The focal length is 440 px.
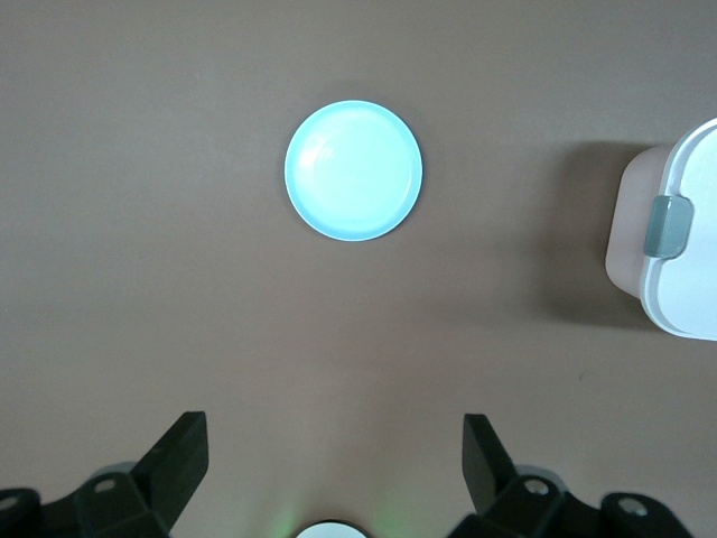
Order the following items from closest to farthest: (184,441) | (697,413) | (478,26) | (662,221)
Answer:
(184,441), (662,221), (478,26), (697,413)

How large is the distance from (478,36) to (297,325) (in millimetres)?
467

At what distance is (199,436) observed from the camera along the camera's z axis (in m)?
0.145

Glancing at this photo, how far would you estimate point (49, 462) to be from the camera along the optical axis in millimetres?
709

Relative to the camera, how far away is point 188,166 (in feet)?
1.990

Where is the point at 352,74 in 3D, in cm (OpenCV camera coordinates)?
(-1.3, -26.5, 57.6)

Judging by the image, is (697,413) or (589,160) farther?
(697,413)

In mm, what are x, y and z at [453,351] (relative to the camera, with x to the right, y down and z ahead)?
(136, 116, 649)

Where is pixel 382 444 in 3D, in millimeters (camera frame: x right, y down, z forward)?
(32, 269, 684)

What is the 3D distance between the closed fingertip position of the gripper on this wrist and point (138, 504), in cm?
8.0

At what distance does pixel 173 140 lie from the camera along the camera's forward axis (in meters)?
0.600

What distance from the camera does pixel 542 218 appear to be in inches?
23.83

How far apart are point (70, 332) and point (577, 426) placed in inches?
31.36

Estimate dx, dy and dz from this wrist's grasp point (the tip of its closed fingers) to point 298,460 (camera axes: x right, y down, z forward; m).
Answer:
(-0.092, 0.236, 0.529)

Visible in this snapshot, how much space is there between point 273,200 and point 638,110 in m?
0.506

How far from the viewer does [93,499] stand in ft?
0.327

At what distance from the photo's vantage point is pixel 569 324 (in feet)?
2.084

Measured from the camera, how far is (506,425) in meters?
0.670

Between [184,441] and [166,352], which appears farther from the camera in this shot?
[166,352]

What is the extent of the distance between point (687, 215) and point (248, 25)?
0.569 meters

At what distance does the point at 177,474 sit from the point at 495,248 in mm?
555

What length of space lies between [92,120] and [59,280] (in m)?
0.242

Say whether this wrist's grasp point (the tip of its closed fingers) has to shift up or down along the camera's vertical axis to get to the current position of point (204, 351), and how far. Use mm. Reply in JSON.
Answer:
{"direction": "down", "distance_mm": 56}

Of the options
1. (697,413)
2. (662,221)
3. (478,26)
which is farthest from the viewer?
(697,413)

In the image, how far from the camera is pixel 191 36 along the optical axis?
0.572 meters

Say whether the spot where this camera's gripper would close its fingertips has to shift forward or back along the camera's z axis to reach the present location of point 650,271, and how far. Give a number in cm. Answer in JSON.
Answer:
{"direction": "forward", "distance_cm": 30.2}

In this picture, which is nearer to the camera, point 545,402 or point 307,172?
point 307,172
